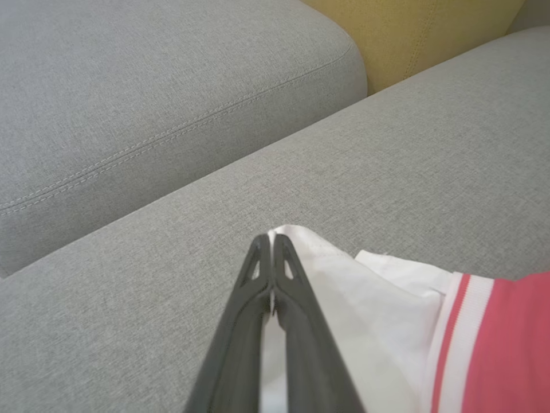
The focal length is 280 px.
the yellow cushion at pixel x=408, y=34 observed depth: 418 millimeters.
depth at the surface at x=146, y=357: 138 millimeters.
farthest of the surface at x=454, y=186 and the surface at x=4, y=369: The surface at x=454, y=186.
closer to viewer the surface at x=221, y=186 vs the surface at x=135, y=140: The surface at x=221, y=186.
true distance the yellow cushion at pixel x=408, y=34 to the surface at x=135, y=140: 409 millimeters.
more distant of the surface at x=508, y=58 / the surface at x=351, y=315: The surface at x=508, y=58.
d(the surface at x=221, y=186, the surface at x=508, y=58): 368 millimeters.
